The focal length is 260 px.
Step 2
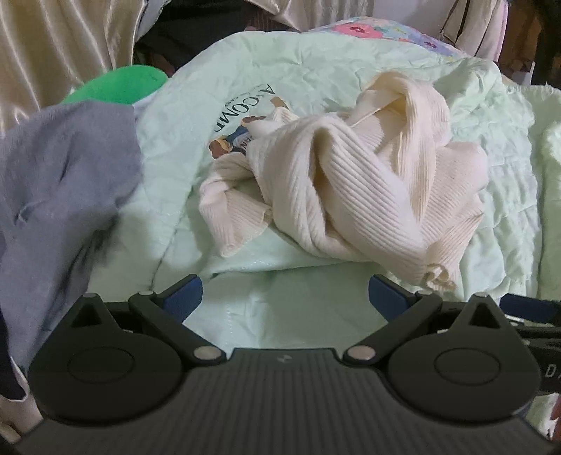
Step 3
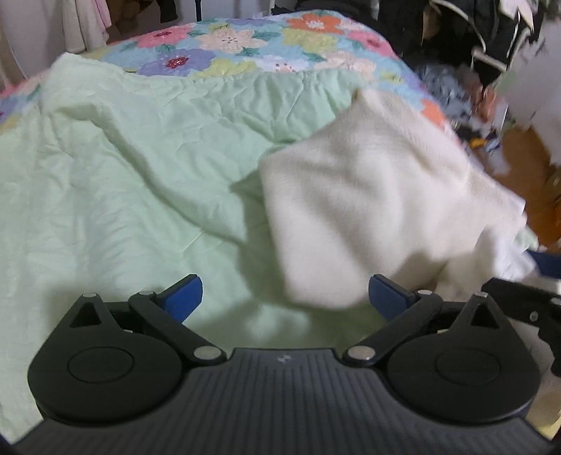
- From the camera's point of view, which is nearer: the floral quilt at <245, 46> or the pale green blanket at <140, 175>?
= pale green blanket
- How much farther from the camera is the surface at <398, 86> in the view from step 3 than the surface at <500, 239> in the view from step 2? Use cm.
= 26
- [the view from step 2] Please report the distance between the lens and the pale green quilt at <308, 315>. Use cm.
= 18
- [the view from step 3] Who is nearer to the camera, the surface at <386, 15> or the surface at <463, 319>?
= surface at <463, 319>
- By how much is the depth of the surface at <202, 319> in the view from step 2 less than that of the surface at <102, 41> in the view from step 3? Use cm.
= 42
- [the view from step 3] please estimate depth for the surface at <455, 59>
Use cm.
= 75
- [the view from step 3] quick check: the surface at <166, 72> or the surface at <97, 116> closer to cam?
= surface at <97, 116>
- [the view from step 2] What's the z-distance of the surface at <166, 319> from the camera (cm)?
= 8
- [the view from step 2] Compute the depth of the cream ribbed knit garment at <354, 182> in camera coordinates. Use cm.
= 16
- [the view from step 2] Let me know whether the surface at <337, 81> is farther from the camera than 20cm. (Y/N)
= Y
